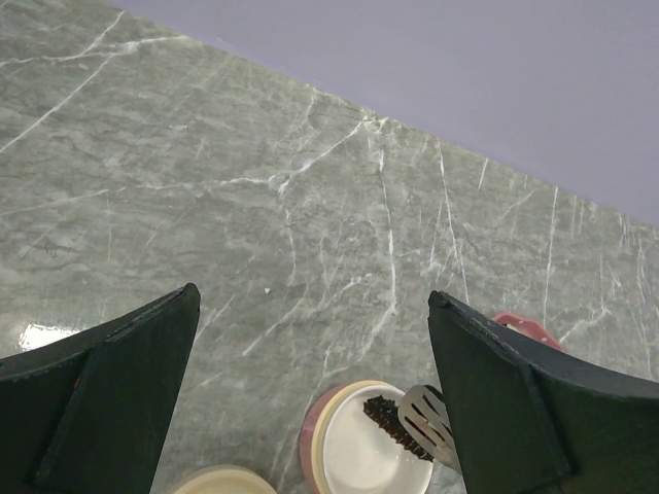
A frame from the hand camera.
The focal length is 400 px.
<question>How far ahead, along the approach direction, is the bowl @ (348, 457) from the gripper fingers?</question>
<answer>Approx. 0.6 centimeters</answer>
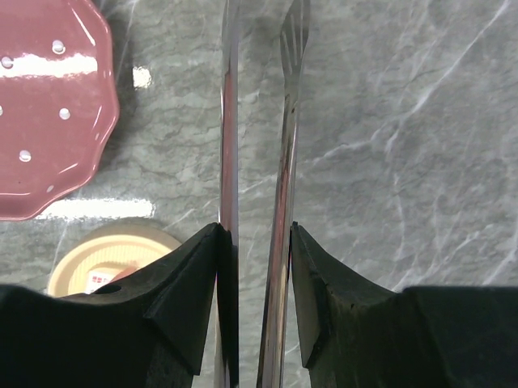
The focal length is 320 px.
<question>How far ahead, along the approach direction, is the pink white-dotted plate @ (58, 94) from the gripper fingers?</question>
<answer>Approx. 10.6 centimeters</answer>
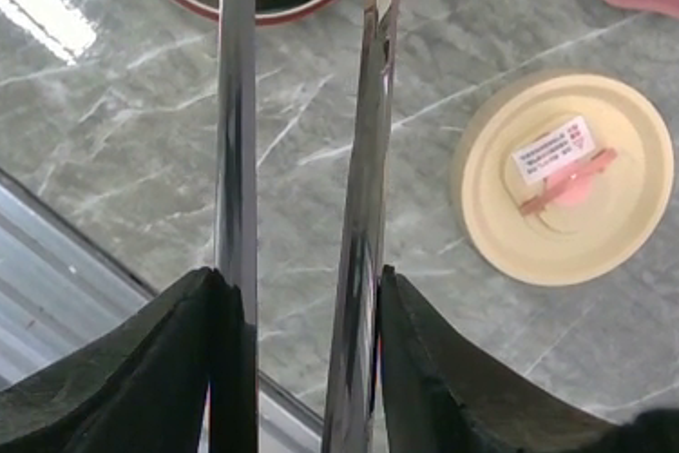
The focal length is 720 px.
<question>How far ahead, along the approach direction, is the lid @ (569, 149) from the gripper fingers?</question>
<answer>Approx. 17.3 centimeters</answer>
